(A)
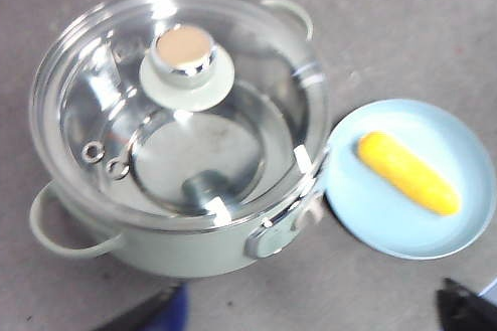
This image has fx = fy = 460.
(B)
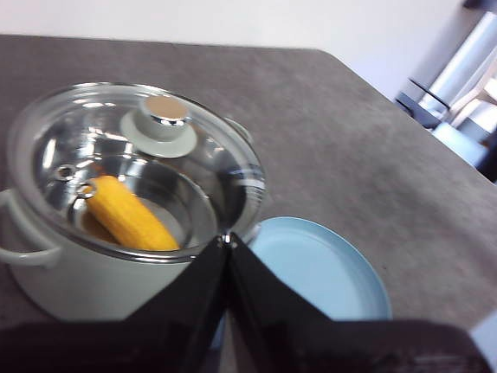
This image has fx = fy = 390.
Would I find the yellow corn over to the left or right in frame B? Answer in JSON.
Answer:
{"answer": "left"}
